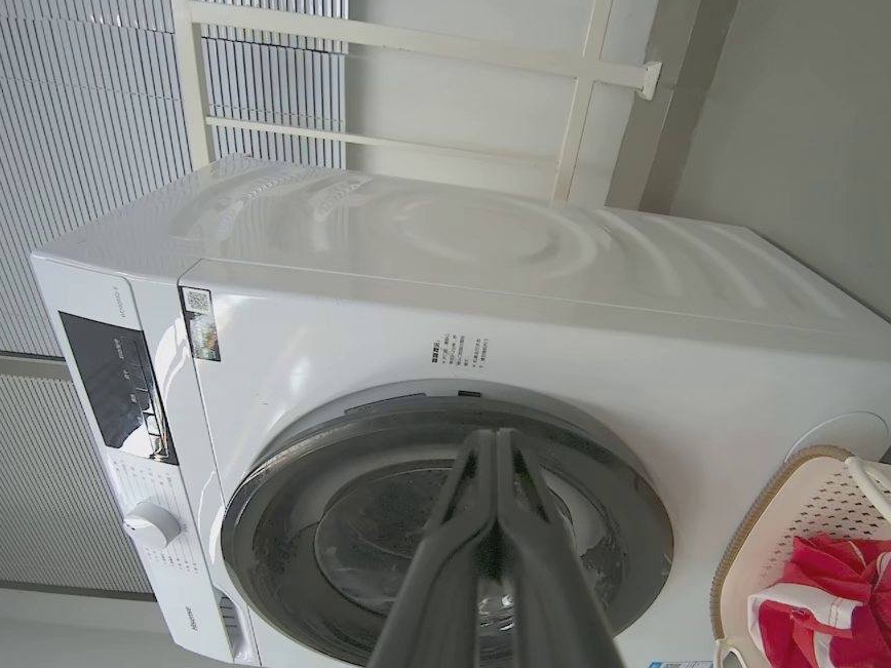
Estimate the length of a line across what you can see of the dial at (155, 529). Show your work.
True size: about 5.6 cm
Endpoints: (133, 507), (169, 543)
Apparent size = sqrt((169 - 133)^2 + (543 - 507)^2) = 51 px
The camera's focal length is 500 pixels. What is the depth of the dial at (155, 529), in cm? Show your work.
Depth = focal length * true size / apparent size = 500 * 5.6 / 51 = 54.9 cm
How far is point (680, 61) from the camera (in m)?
1.024
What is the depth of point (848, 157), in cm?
65.3
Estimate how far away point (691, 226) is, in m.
0.851
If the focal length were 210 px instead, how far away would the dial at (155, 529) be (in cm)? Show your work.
Depth = focal length * true size / apparent size = 210 * 5.6 / 51 = 23.1 cm
